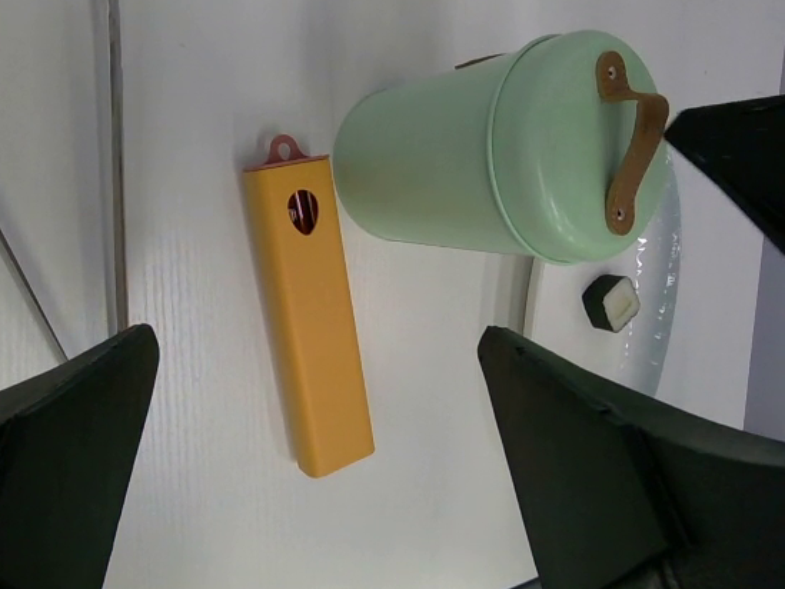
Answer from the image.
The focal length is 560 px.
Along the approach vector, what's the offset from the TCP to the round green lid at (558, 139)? I'd say 113 mm.
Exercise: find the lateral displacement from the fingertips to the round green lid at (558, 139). Looks like 98 mm to the right.
